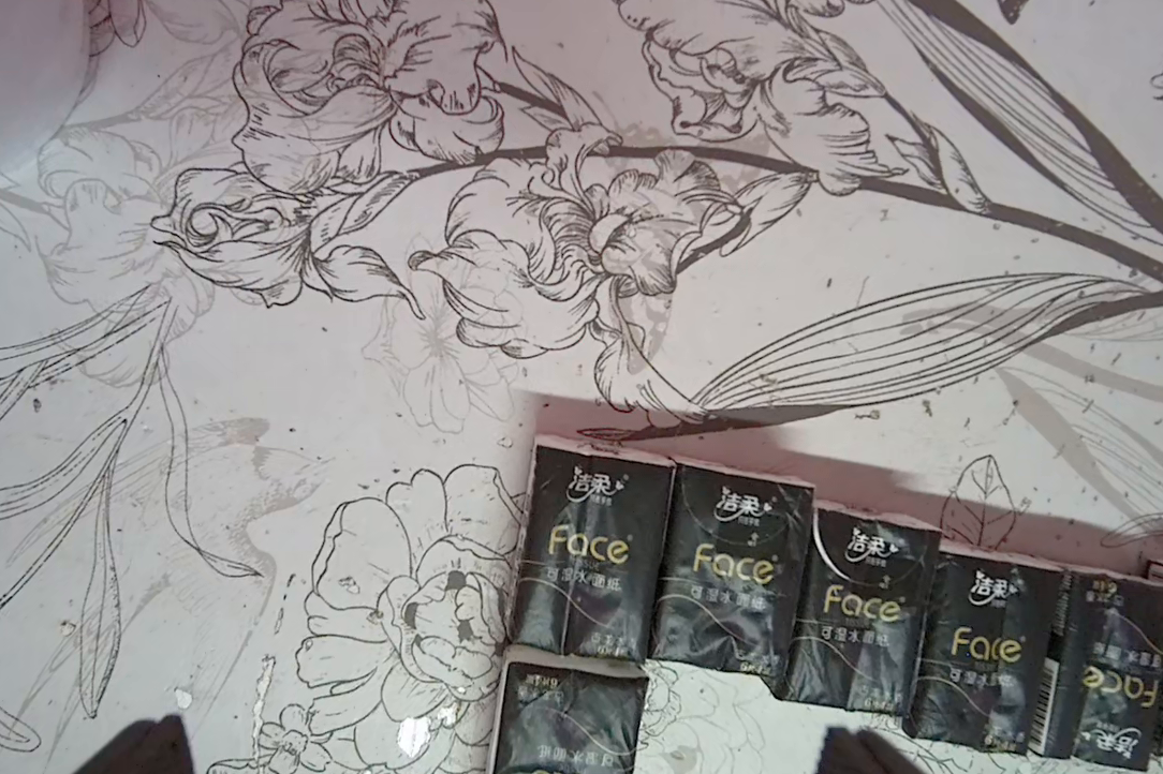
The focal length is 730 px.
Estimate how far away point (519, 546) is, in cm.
25.5
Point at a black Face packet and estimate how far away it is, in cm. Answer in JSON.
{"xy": [874, 555], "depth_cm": 24.3}
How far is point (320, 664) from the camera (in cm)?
25.2
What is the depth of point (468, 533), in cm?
25.5
